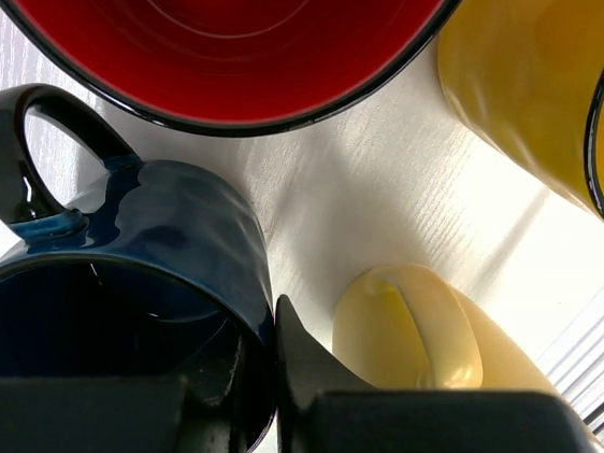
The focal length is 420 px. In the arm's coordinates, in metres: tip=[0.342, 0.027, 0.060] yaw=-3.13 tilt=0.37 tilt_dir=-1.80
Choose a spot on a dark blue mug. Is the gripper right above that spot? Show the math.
Dark blue mug: at (120, 280)
Where the gripper would land: (252, 237)
Error right in the picture ≈ -0.055 m
Error up in the picture ≈ -0.003 m
Picture right, in the arm's axes = (cos(yaw), sin(yaw)) = (cos(-3.13), sin(-3.13)) = (-1.000, -0.012)
Picture up, in the arm's axes = (-sin(yaw), cos(yaw)) = (0.012, -1.000)
Move = error right · picture right + error up · picture up = -0.055 · (-1.000, -0.012) + (-0.003) · (0.012, -1.000) = (0.055, 0.004) m
New position = tip + move = (0.342, 0.027) + (0.055, 0.004) = (0.397, 0.031) m
Distance to move = √(0.055² + 0.004²) = 0.055 m
Lined up (within 0.02 m)? 0.055 ≥ 0.02, so no
